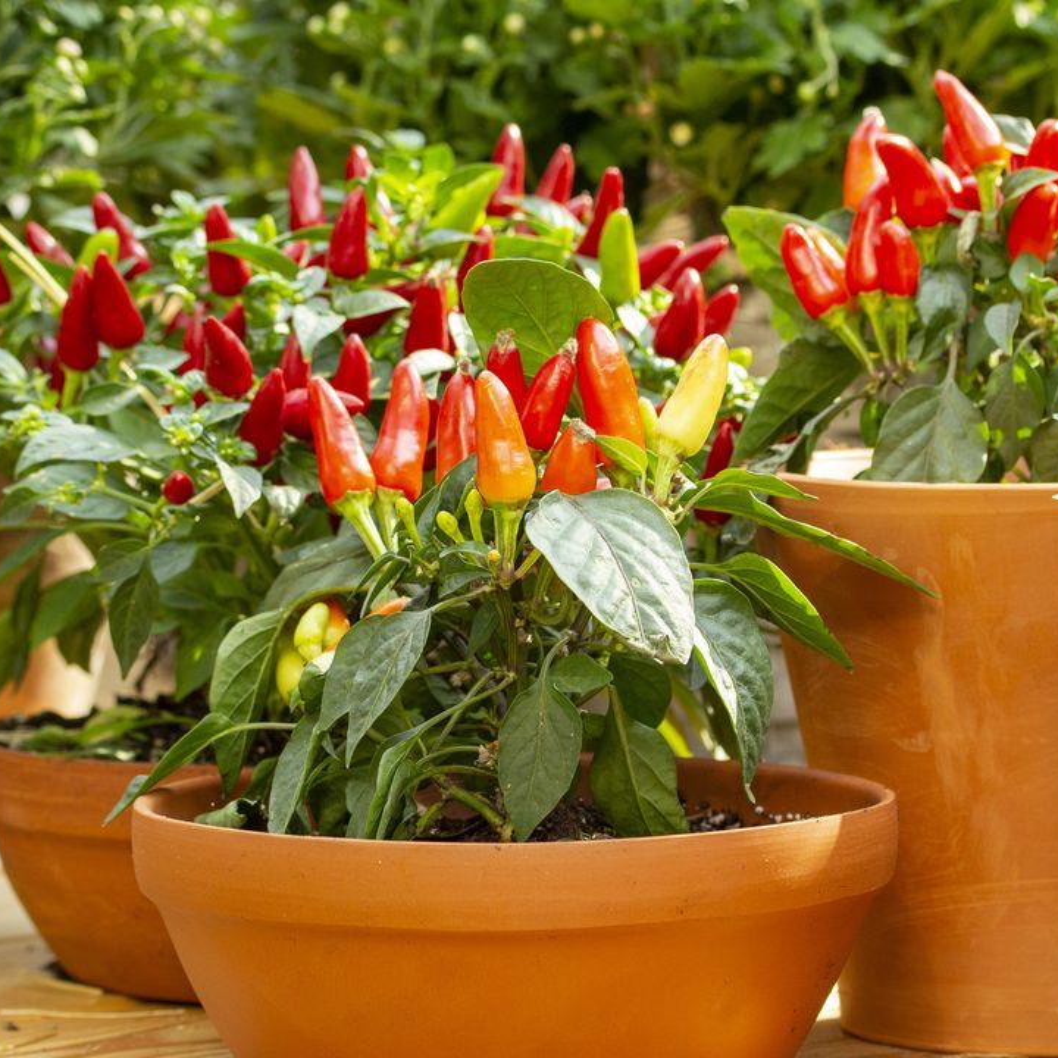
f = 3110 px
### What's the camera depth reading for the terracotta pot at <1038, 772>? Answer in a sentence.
That's 32.9 in.

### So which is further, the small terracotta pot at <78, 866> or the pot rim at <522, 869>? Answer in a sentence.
I'd go with the small terracotta pot.

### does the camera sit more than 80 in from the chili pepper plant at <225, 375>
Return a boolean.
False

